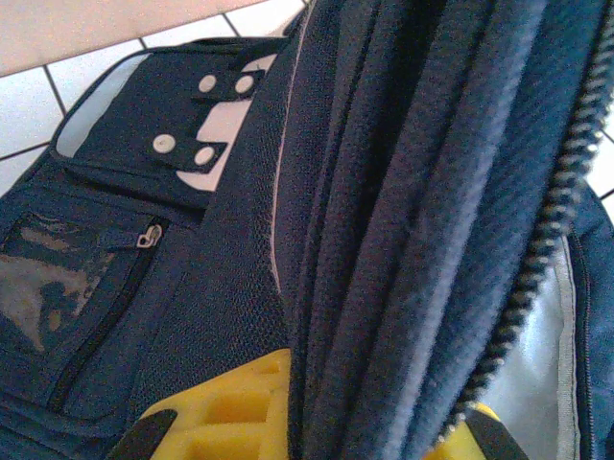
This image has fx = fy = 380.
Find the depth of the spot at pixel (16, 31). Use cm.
34.9 cm

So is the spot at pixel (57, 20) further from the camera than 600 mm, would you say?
No

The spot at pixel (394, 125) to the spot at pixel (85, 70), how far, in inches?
17.0 in

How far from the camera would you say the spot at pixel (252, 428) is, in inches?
2.3 in

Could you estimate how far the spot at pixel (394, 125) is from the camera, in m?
0.057 m

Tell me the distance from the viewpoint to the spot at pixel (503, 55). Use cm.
4.4 cm

